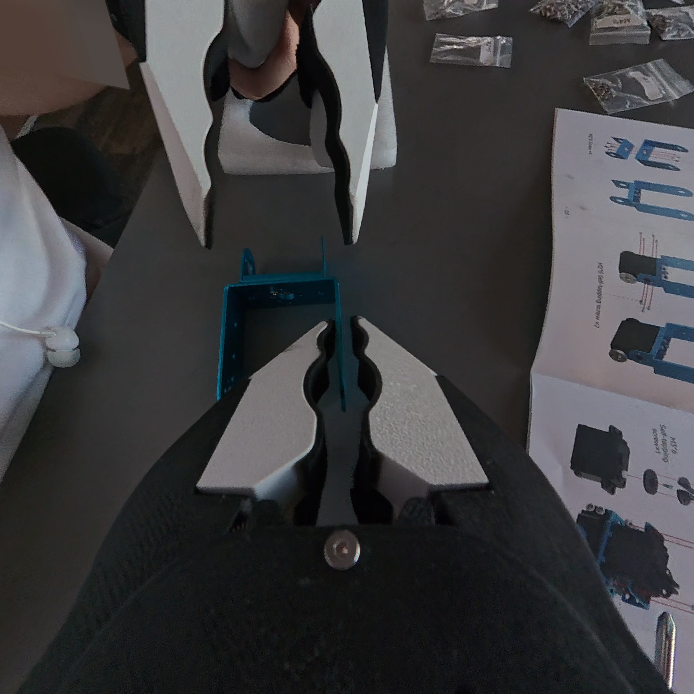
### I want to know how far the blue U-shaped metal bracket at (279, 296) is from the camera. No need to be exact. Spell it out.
Sixteen centimetres.

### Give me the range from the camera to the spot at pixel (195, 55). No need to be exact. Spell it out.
Eleven centimetres.

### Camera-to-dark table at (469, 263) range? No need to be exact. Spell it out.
Seventeen centimetres.

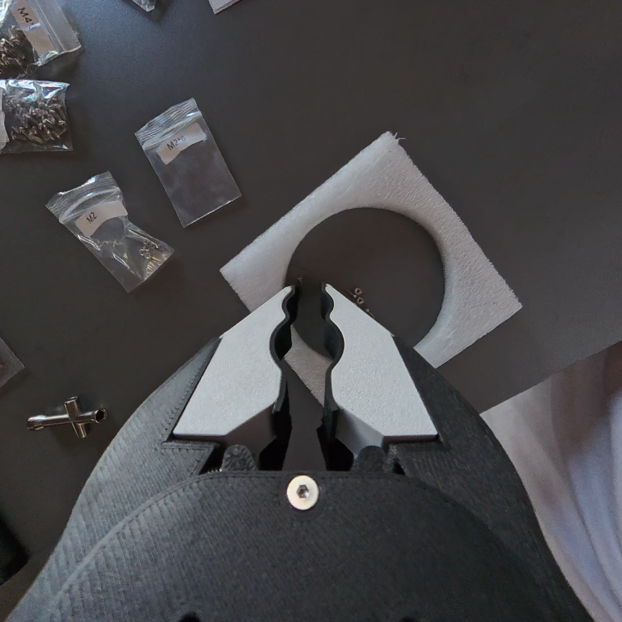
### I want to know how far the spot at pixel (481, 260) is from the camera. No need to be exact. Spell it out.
Fourteen centimetres.

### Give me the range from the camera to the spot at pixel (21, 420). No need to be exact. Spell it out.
Seventeen centimetres.

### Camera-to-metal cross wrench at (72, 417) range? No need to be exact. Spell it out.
Sixteen centimetres.

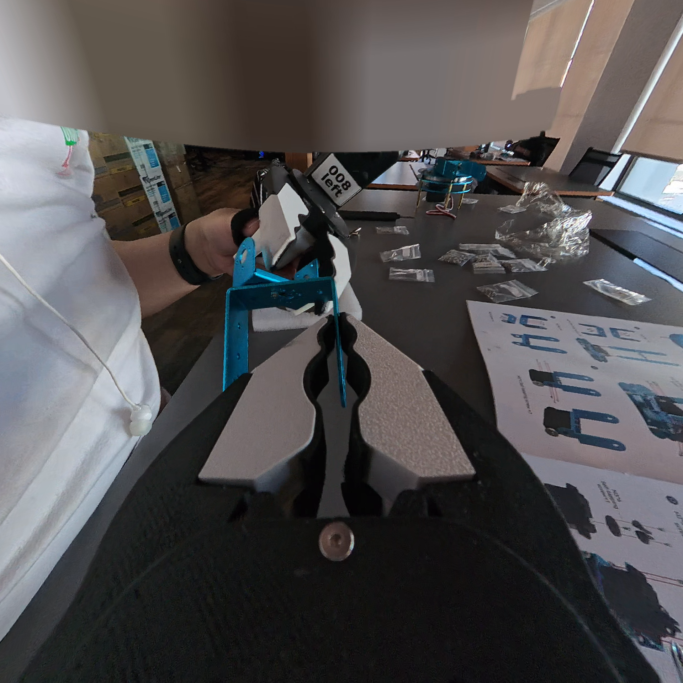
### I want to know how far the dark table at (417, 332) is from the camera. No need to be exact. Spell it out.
Thirty centimetres.

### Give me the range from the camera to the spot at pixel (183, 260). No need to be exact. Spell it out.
Twenty-eight centimetres.

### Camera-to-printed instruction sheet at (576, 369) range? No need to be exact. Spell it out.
Twenty-five centimetres.

